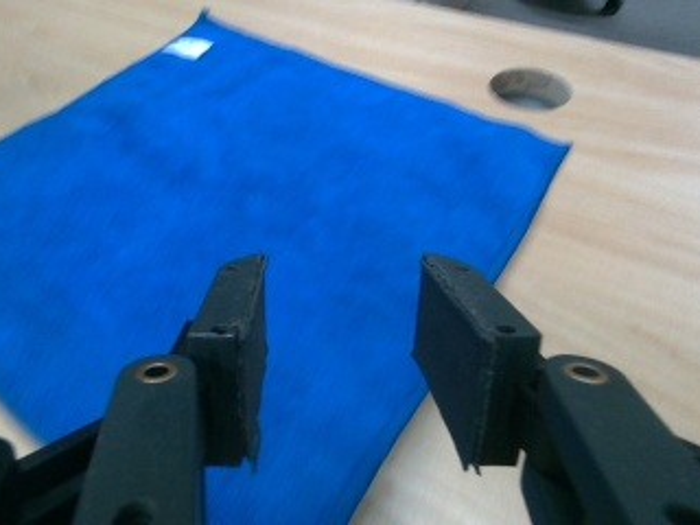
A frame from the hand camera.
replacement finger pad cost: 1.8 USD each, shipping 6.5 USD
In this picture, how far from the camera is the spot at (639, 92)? Estimated at 31.3 cm.
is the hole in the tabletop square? No, it's round.
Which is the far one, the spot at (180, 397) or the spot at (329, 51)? The spot at (329, 51), I'd say.
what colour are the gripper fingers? The gripper fingers are black.
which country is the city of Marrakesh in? Marrakesh is in Morocco.
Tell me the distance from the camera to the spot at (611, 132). 28.7 cm.
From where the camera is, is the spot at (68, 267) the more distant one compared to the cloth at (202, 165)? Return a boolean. false
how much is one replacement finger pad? One replacement finger pad costs 1.8 USD.
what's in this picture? A blue cloth with a small white tag lies on a light wood-look table with a round hole in it, and two dark gripper fingers are in the foreground.
